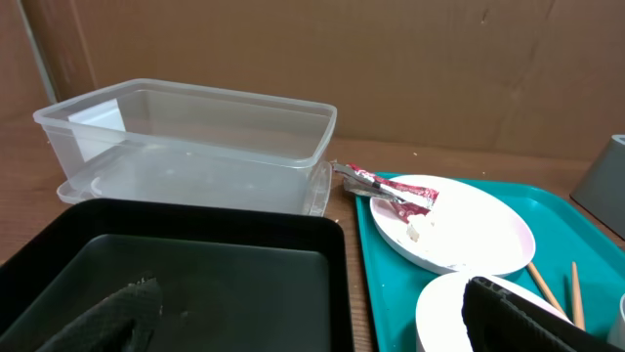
<question>Starting from the middle of the photo, should the arm slide right or left to touch the teal tray at (571, 241)?</question>
<answer>Right</answer>
<question>Suppose you stand behind the camera facing the same way. Which shoulder, right or left, is the white plate at (491, 248) closer to?</question>
<answer>Right</answer>
